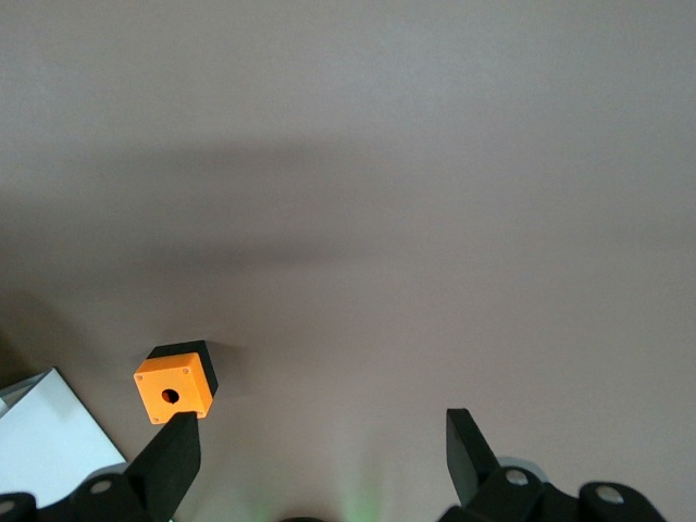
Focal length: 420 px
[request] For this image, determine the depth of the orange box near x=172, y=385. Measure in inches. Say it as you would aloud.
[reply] twenty inches
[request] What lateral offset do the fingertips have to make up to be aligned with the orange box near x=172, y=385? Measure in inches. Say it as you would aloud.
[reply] left eight inches
